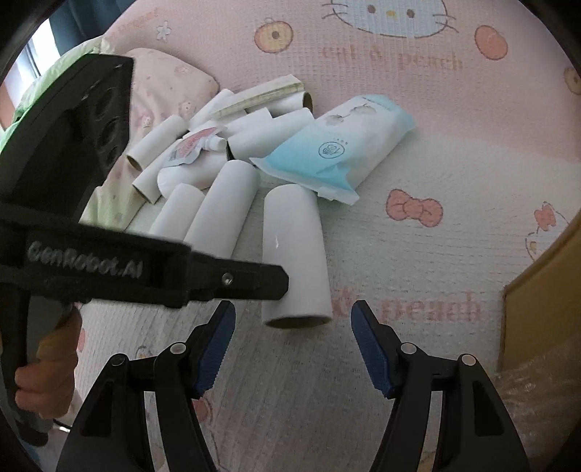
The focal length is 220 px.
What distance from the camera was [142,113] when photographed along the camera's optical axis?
0.238 m

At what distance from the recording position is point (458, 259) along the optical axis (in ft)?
0.413

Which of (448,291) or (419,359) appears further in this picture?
(448,291)

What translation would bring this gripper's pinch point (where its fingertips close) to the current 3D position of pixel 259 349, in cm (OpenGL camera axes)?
(-2.2, -3.4, -0.8)

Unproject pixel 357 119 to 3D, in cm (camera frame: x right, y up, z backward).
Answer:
(5.4, 10.1, -15.6)

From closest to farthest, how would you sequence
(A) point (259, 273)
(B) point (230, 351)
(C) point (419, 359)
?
(C) point (419, 359)
(A) point (259, 273)
(B) point (230, 351)

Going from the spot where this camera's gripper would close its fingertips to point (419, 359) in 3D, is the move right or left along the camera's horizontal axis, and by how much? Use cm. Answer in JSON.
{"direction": "right", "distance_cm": 4.9}

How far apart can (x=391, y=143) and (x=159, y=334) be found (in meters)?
0.257

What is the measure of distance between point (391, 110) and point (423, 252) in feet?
0.418

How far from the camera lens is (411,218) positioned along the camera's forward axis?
0.151 metres

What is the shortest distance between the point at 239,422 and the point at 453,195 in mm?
238

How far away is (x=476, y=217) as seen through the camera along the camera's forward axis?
0.436 ft

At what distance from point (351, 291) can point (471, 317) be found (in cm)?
8.9

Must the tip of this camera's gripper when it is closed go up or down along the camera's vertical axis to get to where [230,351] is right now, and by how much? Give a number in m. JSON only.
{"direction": "down", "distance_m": 0.038}

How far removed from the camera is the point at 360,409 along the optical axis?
4.05 inches

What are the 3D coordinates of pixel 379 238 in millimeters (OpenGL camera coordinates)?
(64, 5, -154)

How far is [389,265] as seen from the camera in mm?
143

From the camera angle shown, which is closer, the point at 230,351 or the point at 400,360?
the point at 400,360

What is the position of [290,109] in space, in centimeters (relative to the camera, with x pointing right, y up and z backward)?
(0.0, 14.3, -20.7)

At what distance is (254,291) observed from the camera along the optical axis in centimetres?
9.6

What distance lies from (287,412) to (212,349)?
80 mm

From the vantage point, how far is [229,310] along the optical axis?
10.1 cm

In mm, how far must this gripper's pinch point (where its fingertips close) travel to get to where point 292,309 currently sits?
20

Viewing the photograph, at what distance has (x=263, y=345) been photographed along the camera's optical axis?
0.138m

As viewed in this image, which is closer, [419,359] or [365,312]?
[419,359]

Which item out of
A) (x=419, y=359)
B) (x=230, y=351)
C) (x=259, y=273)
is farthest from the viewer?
(x=230, y=351)

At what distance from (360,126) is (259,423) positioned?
0.228 metres
